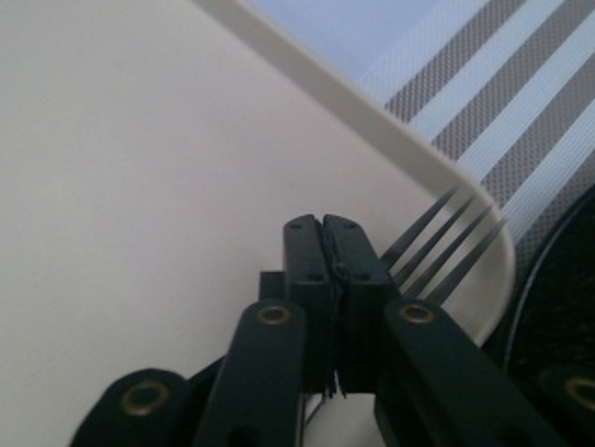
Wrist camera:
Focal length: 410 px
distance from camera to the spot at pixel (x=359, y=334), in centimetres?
7.7 centimeters
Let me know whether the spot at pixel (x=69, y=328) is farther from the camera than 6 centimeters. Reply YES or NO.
YES
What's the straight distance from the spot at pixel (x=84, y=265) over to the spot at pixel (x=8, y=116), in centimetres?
7.0 centimeters
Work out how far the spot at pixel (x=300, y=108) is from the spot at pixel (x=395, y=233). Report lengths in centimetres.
5.8 centimeters
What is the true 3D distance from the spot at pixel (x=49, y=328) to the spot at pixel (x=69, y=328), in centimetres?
0.7 centimeters
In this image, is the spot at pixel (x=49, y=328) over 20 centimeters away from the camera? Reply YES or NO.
NO
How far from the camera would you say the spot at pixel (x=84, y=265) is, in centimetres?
13.6 centimeters
